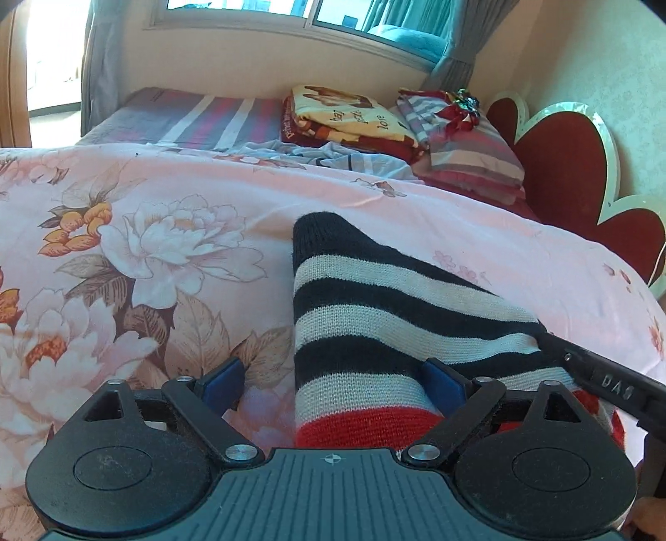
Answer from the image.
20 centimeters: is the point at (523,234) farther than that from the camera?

Yes

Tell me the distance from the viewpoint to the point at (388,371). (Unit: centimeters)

11.5 centimeters

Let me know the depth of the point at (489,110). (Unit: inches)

57.6 inches

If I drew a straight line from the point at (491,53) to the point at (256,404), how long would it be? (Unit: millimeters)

1997 millimeters

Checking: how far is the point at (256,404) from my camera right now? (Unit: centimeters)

13.7 centimeters

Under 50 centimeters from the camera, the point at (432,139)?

No

